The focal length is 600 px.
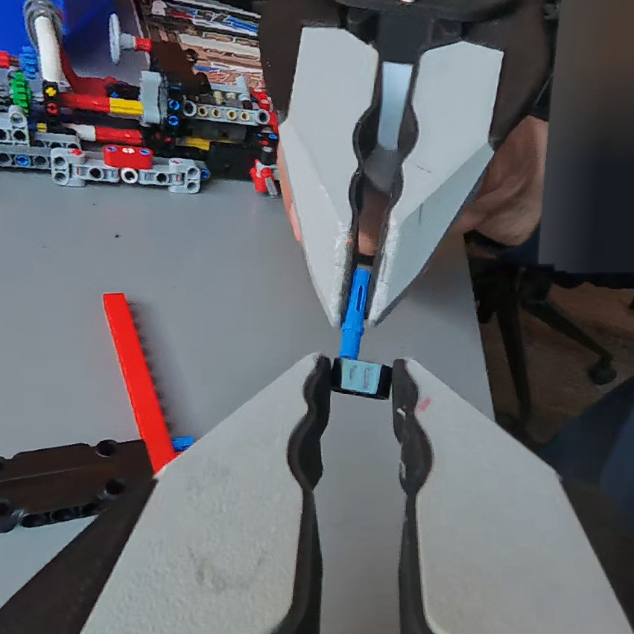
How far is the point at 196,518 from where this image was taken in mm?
85

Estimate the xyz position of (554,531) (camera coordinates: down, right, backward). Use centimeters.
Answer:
(3.1, 3.4, -7.8)

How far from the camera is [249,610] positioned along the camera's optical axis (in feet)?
0.227

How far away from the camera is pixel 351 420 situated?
242 millimetres

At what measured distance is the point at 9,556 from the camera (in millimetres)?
170

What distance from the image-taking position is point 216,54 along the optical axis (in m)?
0.536

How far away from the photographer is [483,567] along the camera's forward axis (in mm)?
73

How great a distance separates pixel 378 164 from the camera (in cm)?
23.3

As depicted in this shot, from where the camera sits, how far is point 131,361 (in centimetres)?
23.2

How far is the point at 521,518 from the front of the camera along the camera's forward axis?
0.266ft
